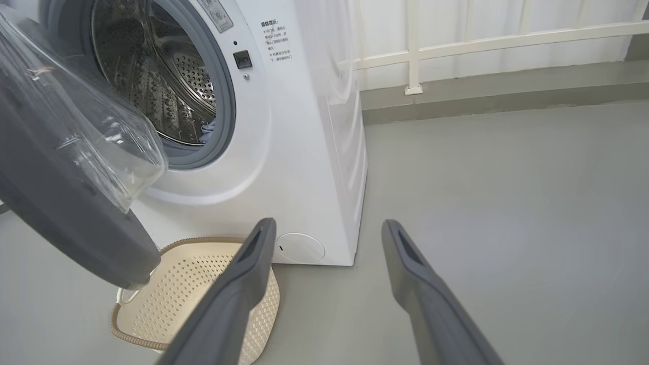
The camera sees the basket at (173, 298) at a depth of 59.0 cm.
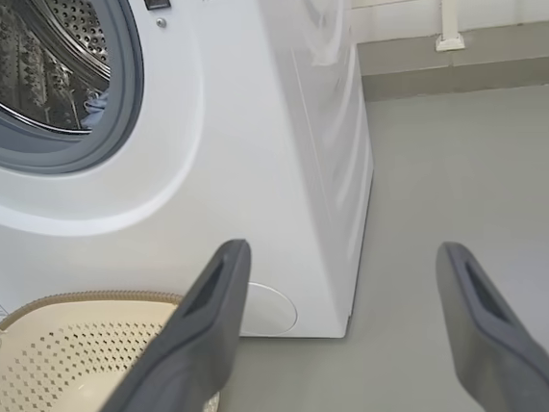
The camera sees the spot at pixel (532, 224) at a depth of 72.6 cm.
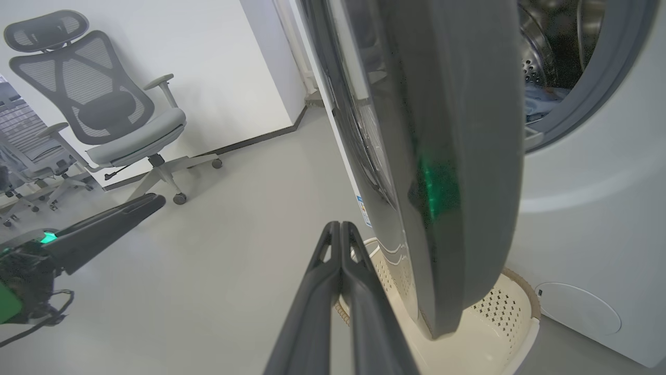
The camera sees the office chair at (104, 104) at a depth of 159.4 cm.
